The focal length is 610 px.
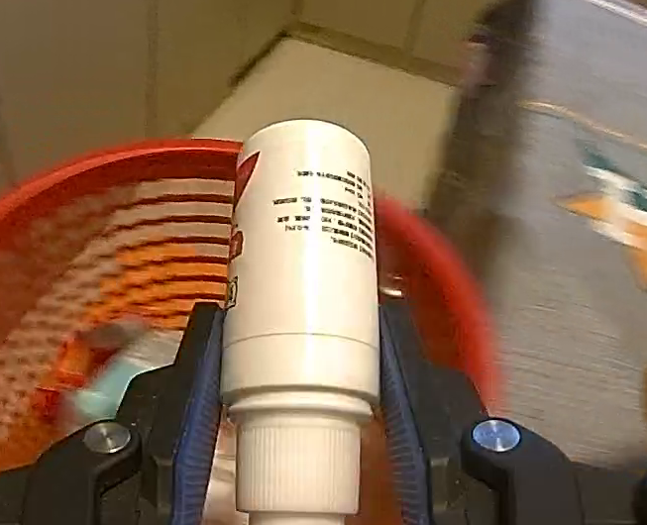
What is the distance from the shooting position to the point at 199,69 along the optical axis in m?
1.273

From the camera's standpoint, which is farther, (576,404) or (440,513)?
(576,404)

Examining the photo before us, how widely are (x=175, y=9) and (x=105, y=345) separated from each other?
37.22 inches

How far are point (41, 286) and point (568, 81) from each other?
344 millimetres

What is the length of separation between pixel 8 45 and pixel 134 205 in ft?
1.891

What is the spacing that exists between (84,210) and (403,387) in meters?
0.203

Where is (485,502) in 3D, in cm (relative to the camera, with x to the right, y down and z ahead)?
(2.2, 3.3, 7.6)

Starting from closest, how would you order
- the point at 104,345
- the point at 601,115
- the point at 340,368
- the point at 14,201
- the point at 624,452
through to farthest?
the point at 340,368, the point at 624,452, the point at 14,201, the point at 104,345, the point at 601,115

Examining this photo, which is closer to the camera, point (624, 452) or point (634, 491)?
point (634, 491)

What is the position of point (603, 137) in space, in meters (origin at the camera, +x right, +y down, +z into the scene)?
(0.171, -0.071, 0.337)

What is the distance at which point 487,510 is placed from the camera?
75 mm

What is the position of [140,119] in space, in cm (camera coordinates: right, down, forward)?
(-35.7, -27.2, 112.1)

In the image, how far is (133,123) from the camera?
109.9 centimetres

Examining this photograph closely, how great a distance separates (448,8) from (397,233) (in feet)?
4.869

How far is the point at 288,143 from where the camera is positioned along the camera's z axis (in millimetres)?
122

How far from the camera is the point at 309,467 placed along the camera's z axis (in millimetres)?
99

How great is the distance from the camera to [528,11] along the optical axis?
48.6 cm

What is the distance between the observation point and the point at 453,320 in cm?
21.9

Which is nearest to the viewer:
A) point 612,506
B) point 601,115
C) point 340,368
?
point 612,506

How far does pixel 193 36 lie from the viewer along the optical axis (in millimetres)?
1181

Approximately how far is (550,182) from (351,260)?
216mm

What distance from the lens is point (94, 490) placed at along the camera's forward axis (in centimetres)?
7.3

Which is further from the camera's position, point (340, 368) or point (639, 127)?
point (639, 127)
